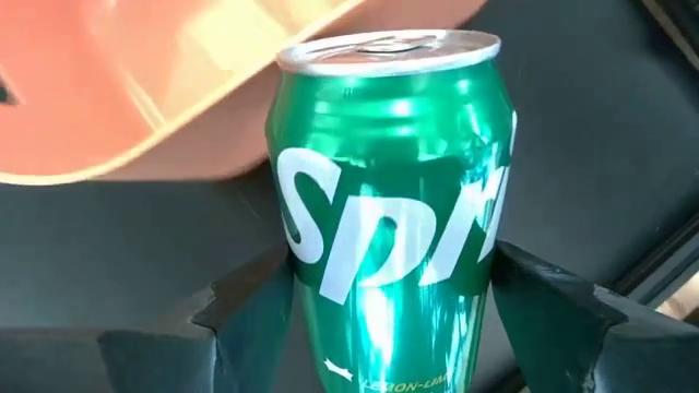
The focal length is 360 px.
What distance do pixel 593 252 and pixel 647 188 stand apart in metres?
0.059

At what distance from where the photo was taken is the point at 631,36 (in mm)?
244

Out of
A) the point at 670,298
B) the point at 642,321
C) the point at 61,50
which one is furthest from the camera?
the point at 670,298

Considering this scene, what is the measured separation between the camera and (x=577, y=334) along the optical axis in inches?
2.71

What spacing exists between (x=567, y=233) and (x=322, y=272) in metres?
0.215

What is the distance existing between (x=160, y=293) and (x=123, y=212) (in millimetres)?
55

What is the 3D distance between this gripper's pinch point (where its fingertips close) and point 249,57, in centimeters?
17.4

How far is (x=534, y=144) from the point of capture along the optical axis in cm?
23.8

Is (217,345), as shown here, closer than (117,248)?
Yes

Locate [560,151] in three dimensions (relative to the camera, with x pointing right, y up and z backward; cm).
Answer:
(13.9, 3.2, -23.9)

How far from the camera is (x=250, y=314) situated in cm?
7.5

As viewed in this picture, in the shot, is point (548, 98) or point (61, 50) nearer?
point (61, 50)

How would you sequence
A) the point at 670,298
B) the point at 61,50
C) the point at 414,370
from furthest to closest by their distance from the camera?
1. the point at 670,298
2. the point at 61,50
3. the point at 414,370

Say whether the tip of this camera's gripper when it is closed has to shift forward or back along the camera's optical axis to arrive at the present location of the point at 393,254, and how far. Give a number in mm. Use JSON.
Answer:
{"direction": "back", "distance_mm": 33}

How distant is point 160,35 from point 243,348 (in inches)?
8.72

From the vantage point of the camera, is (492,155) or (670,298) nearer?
(492,155)

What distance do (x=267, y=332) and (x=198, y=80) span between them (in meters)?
0.187

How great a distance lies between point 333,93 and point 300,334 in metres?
0.189

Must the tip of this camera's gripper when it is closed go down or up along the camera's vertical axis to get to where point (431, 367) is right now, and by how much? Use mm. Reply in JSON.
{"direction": "down", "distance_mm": 24}

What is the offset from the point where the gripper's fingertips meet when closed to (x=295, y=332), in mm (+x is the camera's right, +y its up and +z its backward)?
(-48, -66, -113)

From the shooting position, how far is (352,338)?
8.7 cm

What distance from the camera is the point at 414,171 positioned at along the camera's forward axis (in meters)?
0.071

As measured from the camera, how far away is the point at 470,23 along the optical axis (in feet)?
0.779

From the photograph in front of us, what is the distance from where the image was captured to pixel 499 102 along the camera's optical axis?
0.079 m

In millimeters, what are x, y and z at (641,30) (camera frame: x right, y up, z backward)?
(199, 116, -244)

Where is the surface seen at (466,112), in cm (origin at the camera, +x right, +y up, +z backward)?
(2.3, 1.7, -7.2)

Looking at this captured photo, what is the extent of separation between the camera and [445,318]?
0.085m
